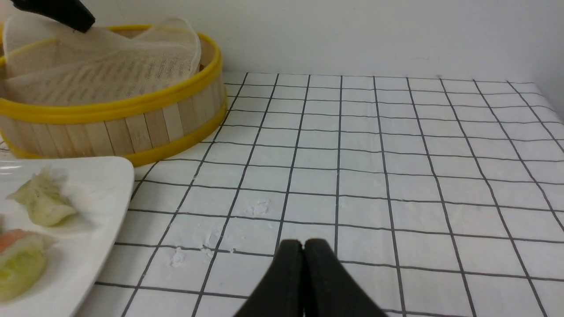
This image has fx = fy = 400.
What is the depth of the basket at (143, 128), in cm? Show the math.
Physical size ≈ 23.3 cm
Edge pixels: (10, 151), (222, 83)
Size in pixels = √((222 - 10)² + (151 - 83)²) = 223 px
Depth = focal length · physical size / size in pixels = 400 · 23.3 / 223 = 41.8 cm
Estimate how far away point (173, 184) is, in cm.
38.1
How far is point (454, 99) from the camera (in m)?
0.51
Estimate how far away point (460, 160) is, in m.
0.40
